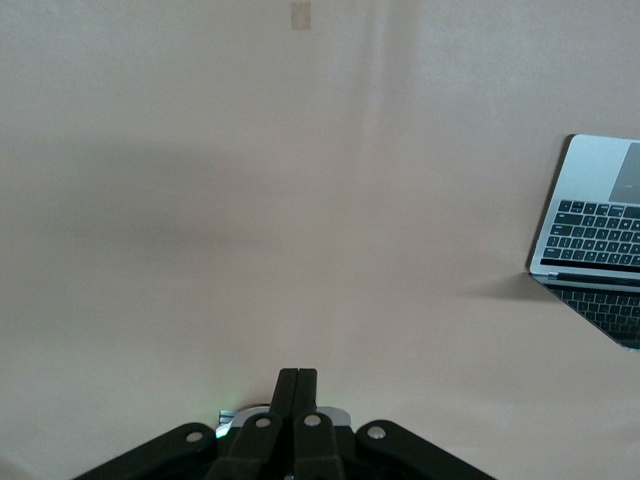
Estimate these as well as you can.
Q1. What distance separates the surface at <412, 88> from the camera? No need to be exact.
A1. Maybe 20 in.

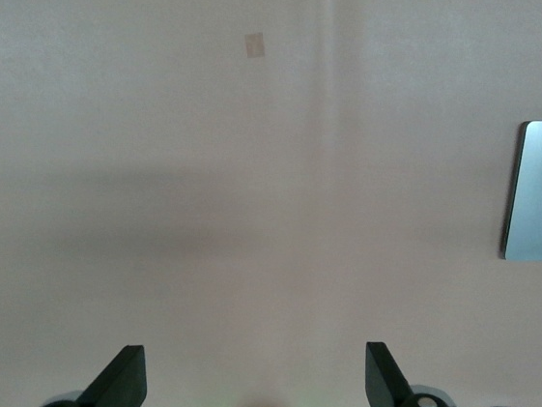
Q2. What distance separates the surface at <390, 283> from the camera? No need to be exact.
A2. Maybe 23 in.

